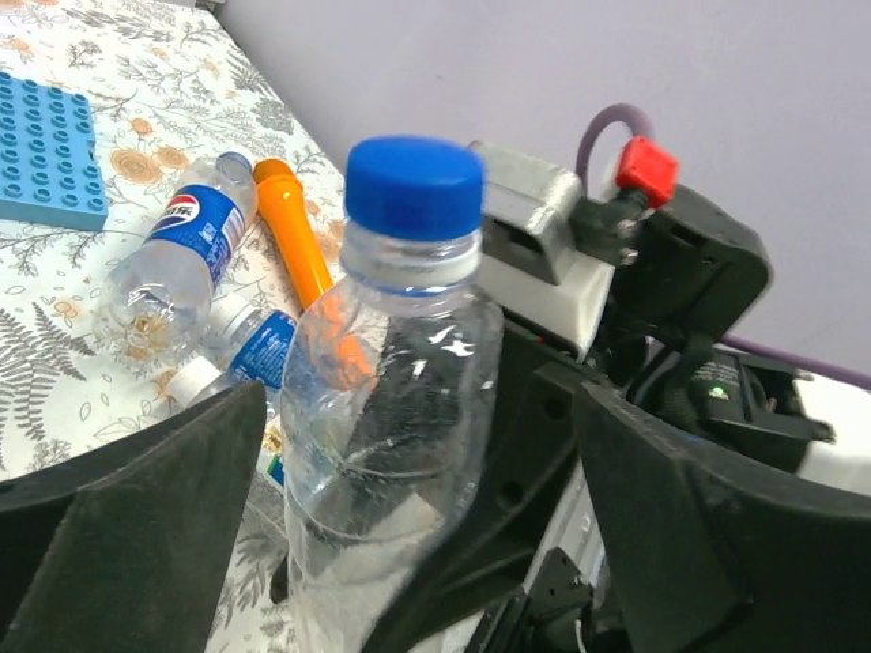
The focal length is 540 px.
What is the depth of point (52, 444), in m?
0.300
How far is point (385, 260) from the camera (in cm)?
11.7
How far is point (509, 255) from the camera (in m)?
0.166
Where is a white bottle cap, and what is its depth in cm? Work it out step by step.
Location: (198, 374)
Edge pixels: (174, 397), (210, 362)
Apparent size = √((210 − 174)² + (397 − 362)²) = 50 px
Actual size ≈ 3.0 cm
Distance from the camera = focal length × actual size / apparent size = 540 × 3.0 / 50 = 32.4 cm
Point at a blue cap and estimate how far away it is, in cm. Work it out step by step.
Location: (413, 189)
Edge pixels: (345, 184), (482, 192)
Apparent size = √((482 − 345)² + (192 − 184)²) = 137 px
Actual size ≈ 3.0 cm
Distance from the camera = focal length × actual size / apparent size = 540 × 3.0 / 137 = 11.8 cm
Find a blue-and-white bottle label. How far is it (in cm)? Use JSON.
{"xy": [204, 221], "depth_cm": 38.0}
